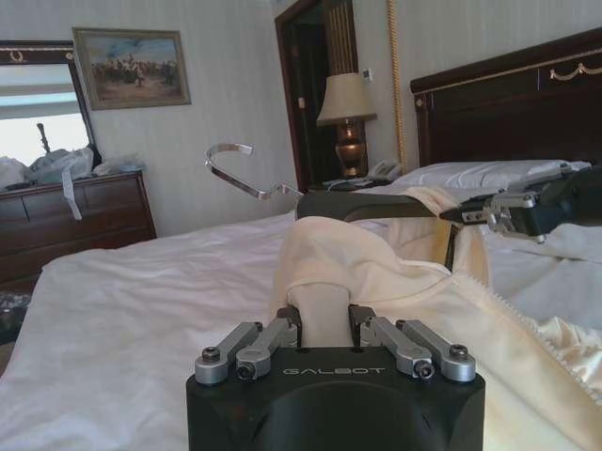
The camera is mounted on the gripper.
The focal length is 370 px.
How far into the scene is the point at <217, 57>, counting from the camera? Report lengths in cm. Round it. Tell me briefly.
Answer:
Approximately 342cm.
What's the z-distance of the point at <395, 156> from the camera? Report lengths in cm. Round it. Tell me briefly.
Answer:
It's about 267cm away.
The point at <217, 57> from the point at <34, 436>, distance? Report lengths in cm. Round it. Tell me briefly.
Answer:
approx 353cm
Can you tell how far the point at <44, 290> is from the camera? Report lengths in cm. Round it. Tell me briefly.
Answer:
Around 105cm.
